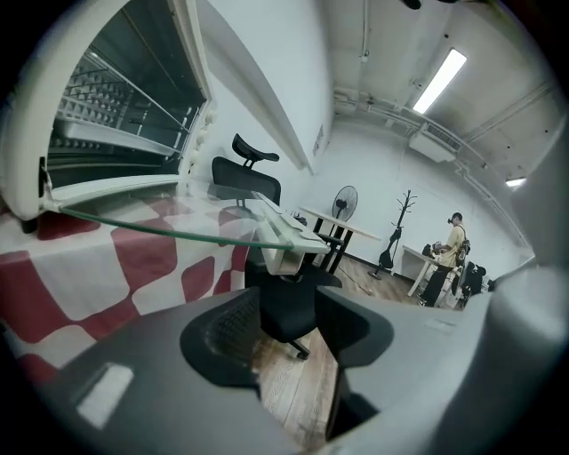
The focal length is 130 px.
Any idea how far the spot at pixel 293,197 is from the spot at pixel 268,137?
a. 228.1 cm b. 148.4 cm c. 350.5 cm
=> b
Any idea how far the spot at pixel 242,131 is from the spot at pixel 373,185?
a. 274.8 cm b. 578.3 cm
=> a
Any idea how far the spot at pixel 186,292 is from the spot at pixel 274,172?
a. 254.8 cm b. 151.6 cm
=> b
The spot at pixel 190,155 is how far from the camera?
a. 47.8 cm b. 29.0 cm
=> b
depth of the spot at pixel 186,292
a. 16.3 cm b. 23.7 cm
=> a
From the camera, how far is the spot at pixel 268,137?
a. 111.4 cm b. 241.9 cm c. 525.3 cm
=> a
